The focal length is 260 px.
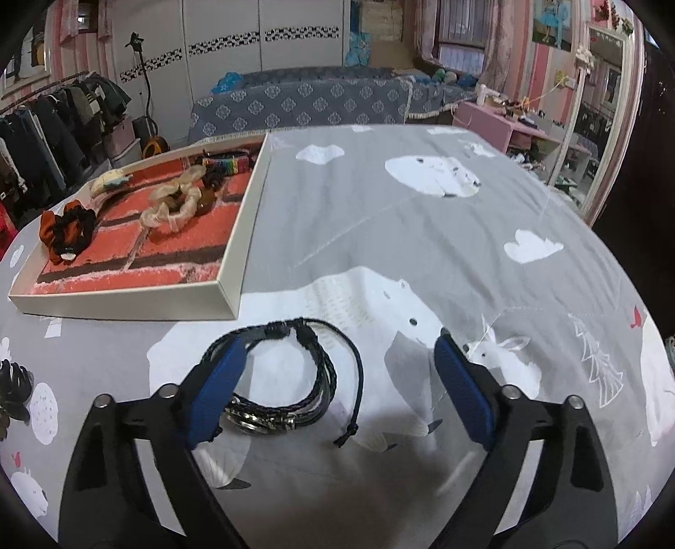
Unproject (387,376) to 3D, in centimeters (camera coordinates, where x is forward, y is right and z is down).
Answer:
(12.0, 2.5, 5.4)

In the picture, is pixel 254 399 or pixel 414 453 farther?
pixel 254 399

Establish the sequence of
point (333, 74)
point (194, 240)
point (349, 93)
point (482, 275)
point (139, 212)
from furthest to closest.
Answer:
point (333, 74) → point (349, 93) → point (139, 212) → point (194, 240) → point (482, 275)

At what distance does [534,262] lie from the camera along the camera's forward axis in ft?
0.558

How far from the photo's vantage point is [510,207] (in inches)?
8.71

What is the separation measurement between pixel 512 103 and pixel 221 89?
8.056 ft

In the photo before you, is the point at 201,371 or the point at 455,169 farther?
the point at 455,169

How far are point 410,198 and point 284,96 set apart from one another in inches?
51.87

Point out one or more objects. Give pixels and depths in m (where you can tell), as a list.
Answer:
- cream scrunchie [173, 207]: 0.199 m
- tray [127, 302]: 0.124 m
- rainbow-striped band [226, 163]
- black braided leather bracelet [287, 380]

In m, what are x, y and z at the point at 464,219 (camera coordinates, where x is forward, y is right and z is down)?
(0.206, 0.111, -0.042)

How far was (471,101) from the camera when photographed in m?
1.371

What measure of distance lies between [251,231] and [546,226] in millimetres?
280

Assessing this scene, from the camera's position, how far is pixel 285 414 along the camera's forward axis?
0.325 ft

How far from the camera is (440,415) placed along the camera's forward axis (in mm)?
105

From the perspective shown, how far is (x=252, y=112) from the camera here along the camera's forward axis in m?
1.171

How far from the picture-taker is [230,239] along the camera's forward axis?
14.4cm

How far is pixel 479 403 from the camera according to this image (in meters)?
0.063

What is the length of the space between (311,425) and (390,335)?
6.3cm
